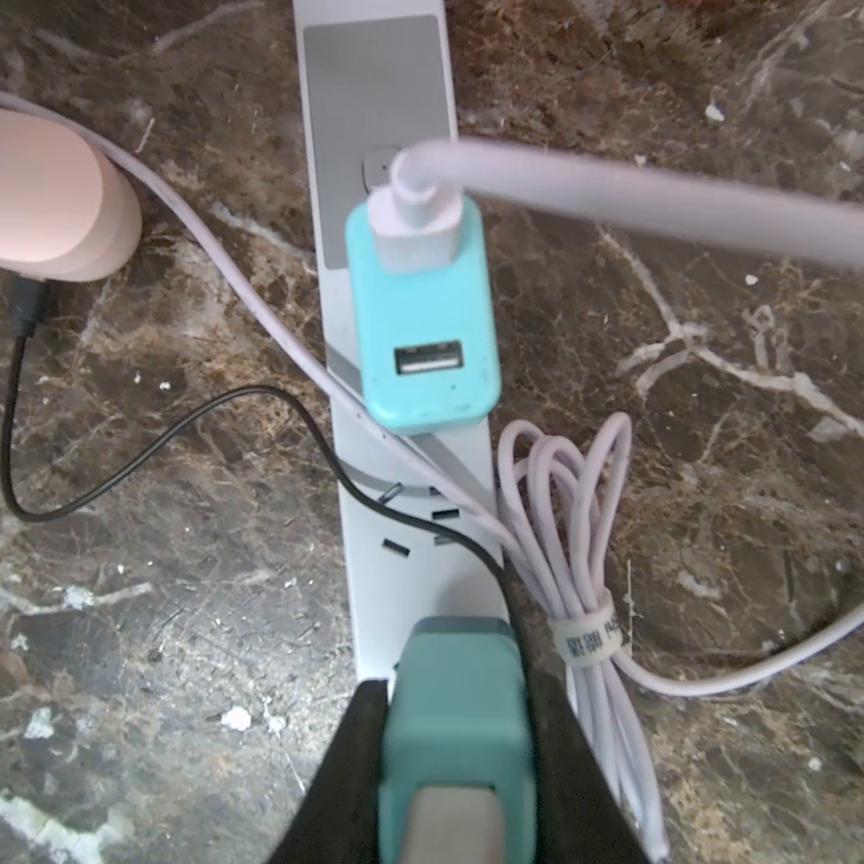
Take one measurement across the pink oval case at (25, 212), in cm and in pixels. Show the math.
Real size ≈ 4.2 cm
Endpoints: (6, 268), (56, 123)
Size in the image = √((56 - 6)² + (268 - 123)²) = 153 px
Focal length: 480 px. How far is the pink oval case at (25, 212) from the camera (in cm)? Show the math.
Depth = focal length · real size / size in the image = 480 · 4.2 / 153 = 13.2 cm
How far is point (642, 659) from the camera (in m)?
0.163
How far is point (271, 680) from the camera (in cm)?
15.9
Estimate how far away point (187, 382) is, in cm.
16.1
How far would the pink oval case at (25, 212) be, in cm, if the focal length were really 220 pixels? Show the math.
Depth = focal length · real size / size in the image = 220 · 4.2 / 153 = 6.0 cm
